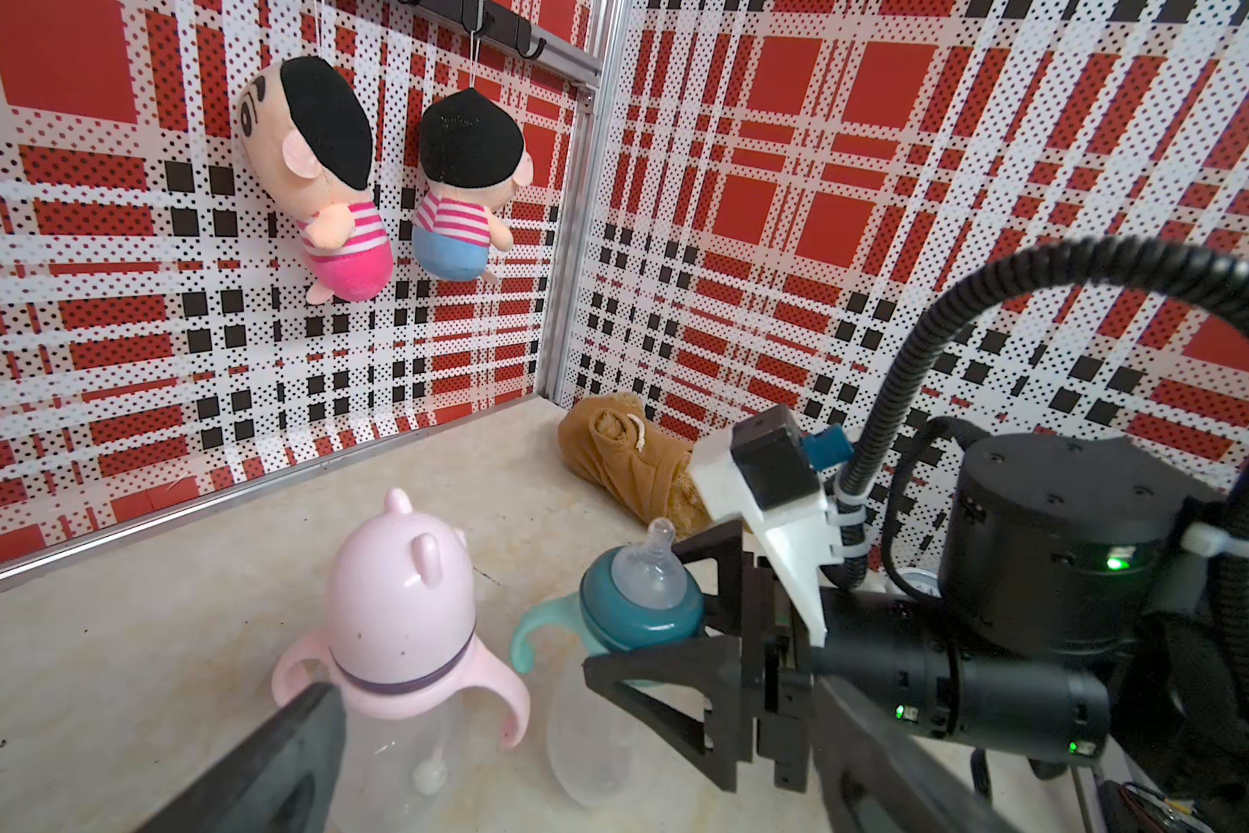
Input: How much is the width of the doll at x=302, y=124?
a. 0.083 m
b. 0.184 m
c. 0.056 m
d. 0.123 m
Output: a
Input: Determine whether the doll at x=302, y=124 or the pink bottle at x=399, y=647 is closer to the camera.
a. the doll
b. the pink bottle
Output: b
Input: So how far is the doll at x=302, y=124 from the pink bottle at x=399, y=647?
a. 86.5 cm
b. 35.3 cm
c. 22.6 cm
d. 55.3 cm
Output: b
